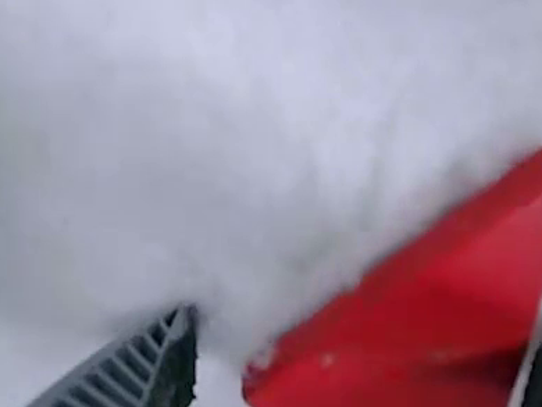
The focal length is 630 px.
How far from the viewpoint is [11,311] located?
110 millimetres

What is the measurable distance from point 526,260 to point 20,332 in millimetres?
88

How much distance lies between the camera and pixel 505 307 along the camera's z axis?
10.7 cm

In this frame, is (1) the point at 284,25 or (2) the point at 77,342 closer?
(1) the point at 284,25

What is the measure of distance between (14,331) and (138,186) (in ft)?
0.126

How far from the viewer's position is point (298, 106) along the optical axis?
3.75 inches

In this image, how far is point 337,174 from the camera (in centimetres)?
10.1

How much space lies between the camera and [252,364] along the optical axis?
118 millimetres

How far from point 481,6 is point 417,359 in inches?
2.32

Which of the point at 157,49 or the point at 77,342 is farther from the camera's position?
the point at 77,342

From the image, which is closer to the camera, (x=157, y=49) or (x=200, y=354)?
(x=157, y=49)

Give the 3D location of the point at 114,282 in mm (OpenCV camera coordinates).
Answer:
(-27, 14, 108)

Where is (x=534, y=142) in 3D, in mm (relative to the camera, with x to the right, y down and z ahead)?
(40, -9, 100)

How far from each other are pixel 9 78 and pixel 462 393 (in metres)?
0.094

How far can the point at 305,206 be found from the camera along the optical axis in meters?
0.103

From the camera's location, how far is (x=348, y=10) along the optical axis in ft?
0.293

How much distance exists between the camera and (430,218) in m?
0.106

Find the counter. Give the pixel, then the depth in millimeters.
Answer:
(132, 86), 92 millimeters
